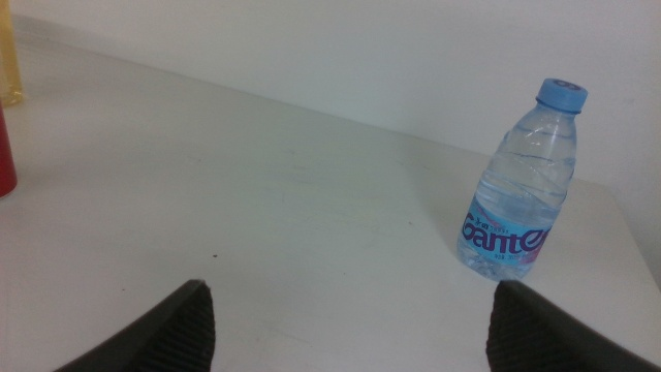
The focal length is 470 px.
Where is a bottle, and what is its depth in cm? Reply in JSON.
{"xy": [527, 176], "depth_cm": 34.8}
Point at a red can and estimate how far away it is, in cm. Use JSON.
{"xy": [7, 171], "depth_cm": 38.4}
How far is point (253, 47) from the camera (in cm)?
64.8
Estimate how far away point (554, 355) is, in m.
0.088
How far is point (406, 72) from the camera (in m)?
0.603
